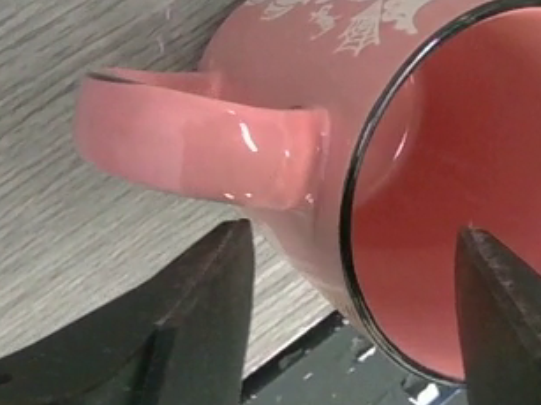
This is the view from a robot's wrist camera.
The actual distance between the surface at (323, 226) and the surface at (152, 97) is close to 0.04 m.
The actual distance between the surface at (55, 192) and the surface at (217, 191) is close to 0.11 m.
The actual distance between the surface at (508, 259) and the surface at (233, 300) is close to 0.05 m.
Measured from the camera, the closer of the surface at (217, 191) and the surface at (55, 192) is the surface at (217, 191).
